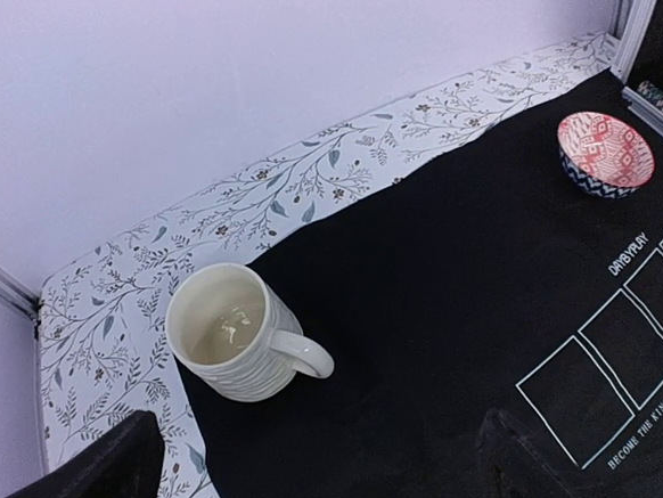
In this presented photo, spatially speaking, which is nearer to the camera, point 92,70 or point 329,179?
point 92,70

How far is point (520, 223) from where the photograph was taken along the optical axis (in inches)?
14.46

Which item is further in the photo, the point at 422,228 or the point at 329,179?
the point at 329,179

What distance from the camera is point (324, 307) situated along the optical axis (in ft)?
1.180

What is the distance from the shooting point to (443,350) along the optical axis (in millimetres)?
315

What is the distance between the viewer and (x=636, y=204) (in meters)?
0.348

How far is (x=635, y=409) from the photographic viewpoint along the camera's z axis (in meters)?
0.243

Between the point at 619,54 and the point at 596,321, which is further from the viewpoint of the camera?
the point at 619,54

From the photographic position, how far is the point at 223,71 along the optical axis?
389mm

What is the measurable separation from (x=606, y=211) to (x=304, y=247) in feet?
1.104

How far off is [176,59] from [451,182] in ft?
1.080

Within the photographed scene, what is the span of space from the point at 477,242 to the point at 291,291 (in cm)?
19.1

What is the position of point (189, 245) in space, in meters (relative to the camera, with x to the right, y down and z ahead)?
(-0.169, -0.004, 0.441)

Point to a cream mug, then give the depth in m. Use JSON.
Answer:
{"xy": [231, 332], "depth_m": 0.342}

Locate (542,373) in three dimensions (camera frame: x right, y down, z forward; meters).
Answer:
(0.178, 0.105, 0.284)

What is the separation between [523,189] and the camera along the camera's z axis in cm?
38.9

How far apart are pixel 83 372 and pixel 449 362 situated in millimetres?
389

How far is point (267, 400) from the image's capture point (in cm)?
31.8
